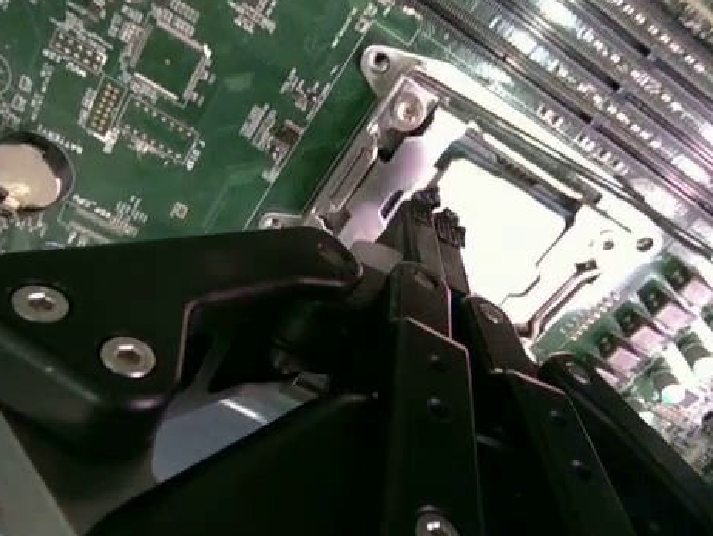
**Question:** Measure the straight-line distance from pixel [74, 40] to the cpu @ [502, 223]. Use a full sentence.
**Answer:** The cpu @ [502, 223] lies at a distance from pixel [74, 40] of about 12.2 cm.

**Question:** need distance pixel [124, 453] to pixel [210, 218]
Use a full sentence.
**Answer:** Measured point to point, pixel [124, 453] and pixel [210, 218] are 11.7 cm apart.

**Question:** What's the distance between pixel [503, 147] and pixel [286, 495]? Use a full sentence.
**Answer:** The distance separating pixel [503, 147] and pixel [286, 495] is roughly 11.9 cm.

